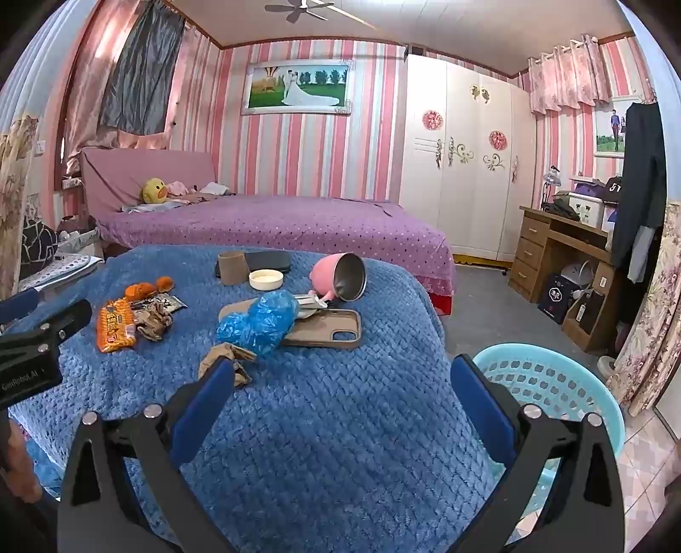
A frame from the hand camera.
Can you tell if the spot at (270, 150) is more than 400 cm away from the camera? No
